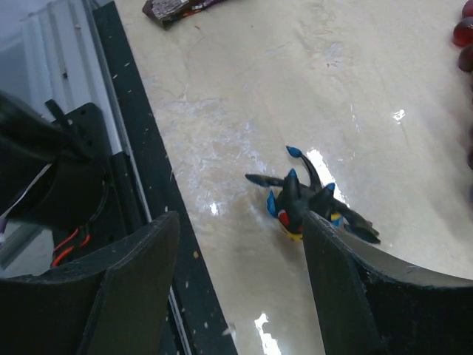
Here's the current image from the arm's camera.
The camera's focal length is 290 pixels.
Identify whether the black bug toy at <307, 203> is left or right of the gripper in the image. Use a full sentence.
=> With respect to the fingers, the black bug toy at <307, 203> is located on the right.
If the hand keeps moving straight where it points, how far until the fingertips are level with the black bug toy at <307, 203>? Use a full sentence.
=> Along the gripper's pointing direction, the black bug toy at <307, 203> lies ahead of the fingertips by 1.5 centimetres.
